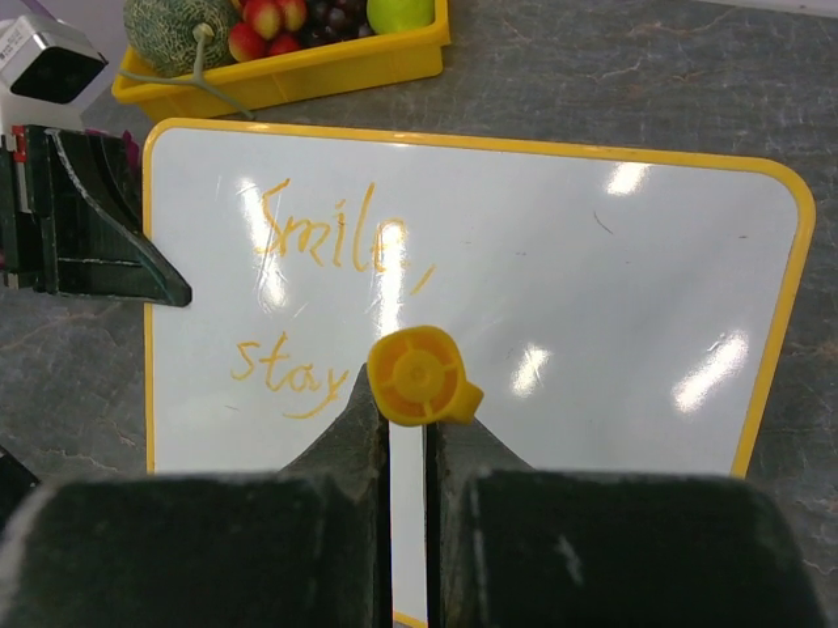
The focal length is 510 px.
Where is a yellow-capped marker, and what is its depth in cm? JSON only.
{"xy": [420, 386], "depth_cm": 8.9}
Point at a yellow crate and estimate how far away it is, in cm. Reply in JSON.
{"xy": [382, 59], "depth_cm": 51.5}
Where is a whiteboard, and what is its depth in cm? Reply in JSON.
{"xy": [612, 287], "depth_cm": 23.2}
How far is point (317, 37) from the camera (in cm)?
55.9
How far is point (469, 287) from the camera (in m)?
0.256
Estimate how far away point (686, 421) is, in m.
0.230
